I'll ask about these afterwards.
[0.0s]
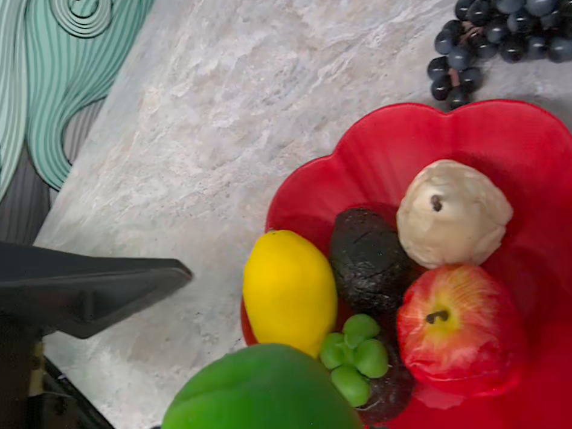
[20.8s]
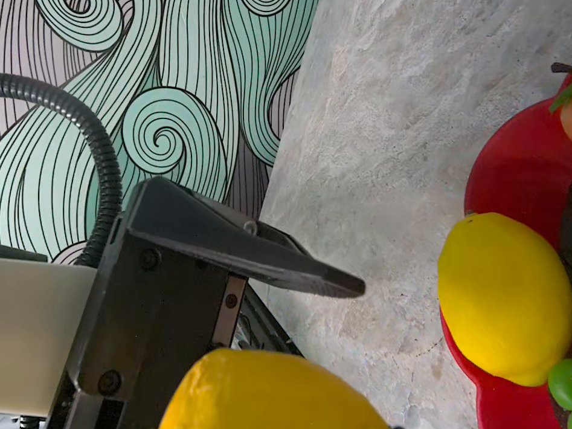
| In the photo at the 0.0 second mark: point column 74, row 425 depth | 17.1 cm |
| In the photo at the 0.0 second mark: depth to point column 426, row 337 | 23.1 cm |
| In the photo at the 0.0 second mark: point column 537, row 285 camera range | 27.0 cm |
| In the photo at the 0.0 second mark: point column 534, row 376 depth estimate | 24.9 cm |
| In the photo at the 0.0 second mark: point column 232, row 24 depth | 55.8 cm |
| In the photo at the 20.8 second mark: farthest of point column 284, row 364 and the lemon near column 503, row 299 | The lemon near column 503, row 299 |
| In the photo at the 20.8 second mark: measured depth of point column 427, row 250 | 36.7 cm |
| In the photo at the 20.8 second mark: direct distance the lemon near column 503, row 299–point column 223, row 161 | 57.1 cm |
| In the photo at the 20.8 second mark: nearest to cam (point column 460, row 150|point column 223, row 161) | Point column 460, row 150 |
